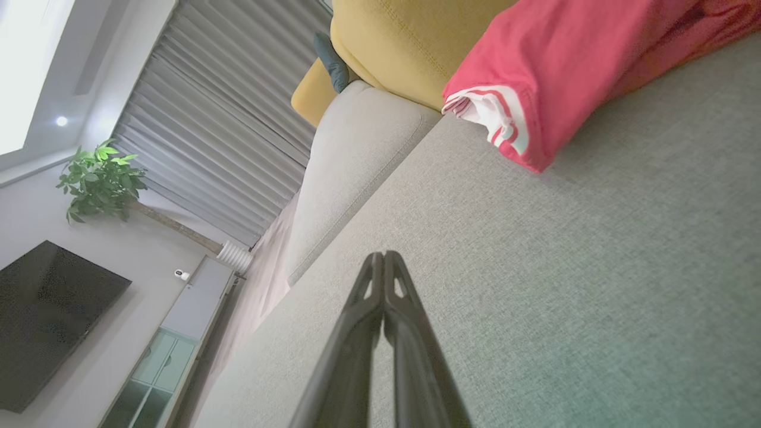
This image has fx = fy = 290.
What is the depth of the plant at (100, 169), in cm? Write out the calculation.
Real span: about 72.6 cm
Edge pixels: (99, 144), (103, 216)
Span in the image = sqrt((103 - 99)^2 + (216 - 144)^2) = 72 px
Distance = focal length * real span / span in the image = 290 * 72.6 / 72 = 292.4 cm
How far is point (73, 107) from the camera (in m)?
2.880
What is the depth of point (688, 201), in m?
0.128
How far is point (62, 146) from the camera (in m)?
3.052
